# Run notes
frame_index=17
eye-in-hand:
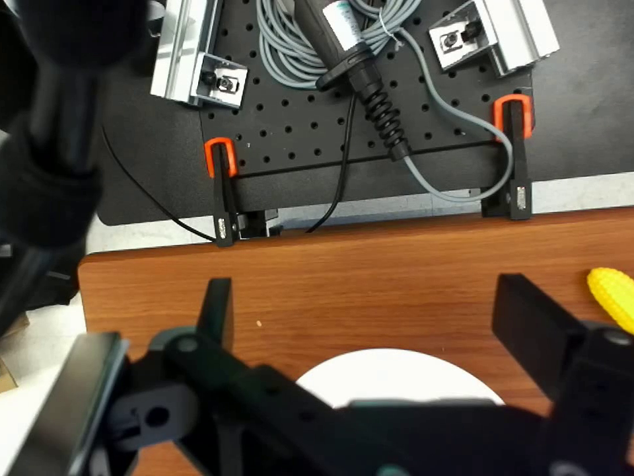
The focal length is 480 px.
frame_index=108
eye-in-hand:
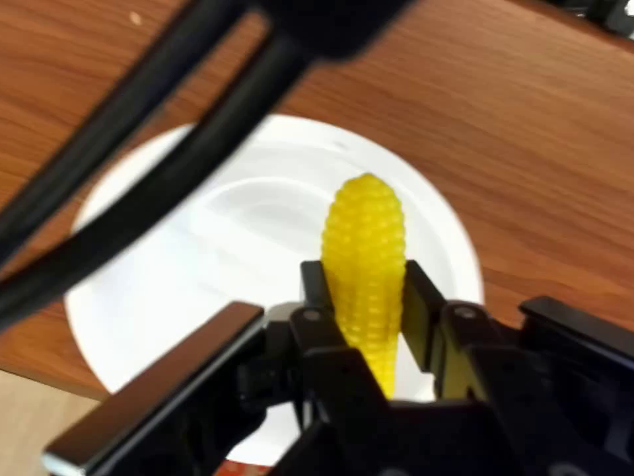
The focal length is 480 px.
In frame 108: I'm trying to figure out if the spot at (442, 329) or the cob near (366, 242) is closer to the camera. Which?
The spot at (442, 329).

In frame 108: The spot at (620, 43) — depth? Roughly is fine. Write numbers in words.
Eleven inches.

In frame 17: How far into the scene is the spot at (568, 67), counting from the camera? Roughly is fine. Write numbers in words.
Seventeen inches.

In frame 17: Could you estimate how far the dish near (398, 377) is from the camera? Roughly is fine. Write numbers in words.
Sixteen inches.

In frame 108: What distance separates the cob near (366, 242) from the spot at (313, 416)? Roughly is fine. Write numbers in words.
Three inches.

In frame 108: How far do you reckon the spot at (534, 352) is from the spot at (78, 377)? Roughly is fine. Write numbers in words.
Fourteen inches.

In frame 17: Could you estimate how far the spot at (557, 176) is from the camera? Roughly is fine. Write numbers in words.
Eighteen inches.

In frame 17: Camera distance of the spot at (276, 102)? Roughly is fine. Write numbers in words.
Nineteen inches.

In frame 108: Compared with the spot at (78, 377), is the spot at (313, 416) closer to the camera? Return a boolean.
True

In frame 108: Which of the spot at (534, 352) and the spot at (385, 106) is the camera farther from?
The spot at (385, 106).

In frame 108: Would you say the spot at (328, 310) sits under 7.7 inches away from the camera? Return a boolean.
True

